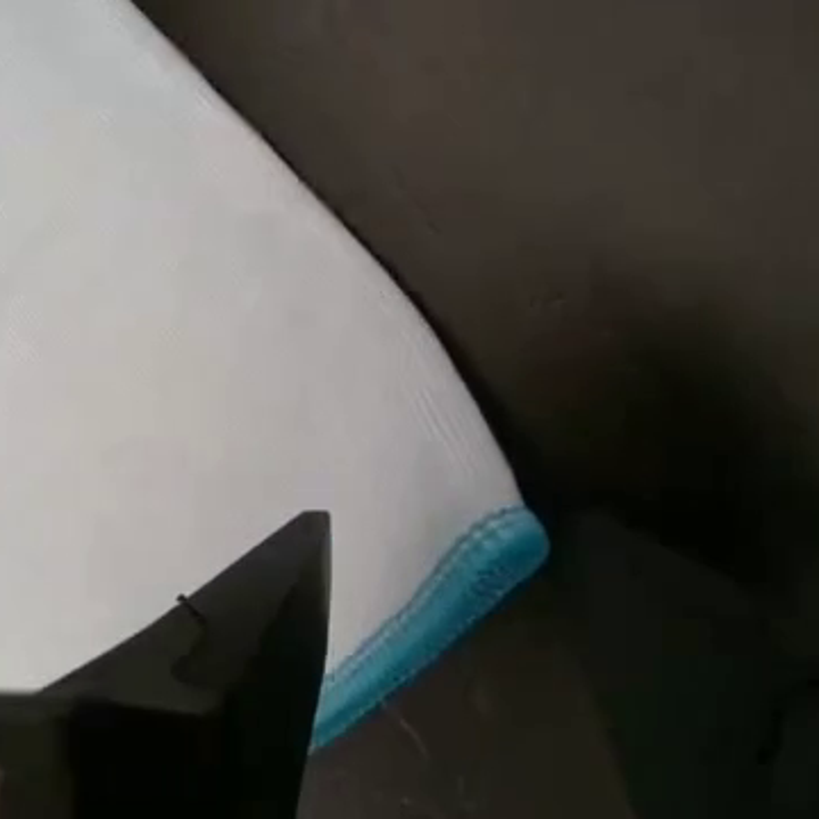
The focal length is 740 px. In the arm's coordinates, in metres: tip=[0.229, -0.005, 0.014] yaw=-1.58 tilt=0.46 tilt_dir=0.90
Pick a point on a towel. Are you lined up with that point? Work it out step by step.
Towel: pixel (35, 349)
Where the gripper would land: (476, 510)
Error right in the picture ≈ -0.097 m
Error up in the picture ≈ 0.028 m
Picture right, in the arm's axes = (cos(yaw), sin(yaw)) = (cos(-1.58), sin(-1.58)) = (-0.009, -1.000)
Picture up, in the arm's axes = (-sin(yaw), cos(yaw)) = (1.000, -0.009)
Move = error right × picture right + error up × picture up = -0.097 × (-0.009, -1.000) + 0.028 × (1.000, -0.009) = (0.029, 0.097) m
New position = tip + move = (0.229, -0.005) + (0.029, 0.097) = (0.258, 0.092) m
Distance to move = √(0.029² + 0.097²) = 0.101 m
Lined up (within 0.02 m)? 0.101 ≥ 0.02, so no
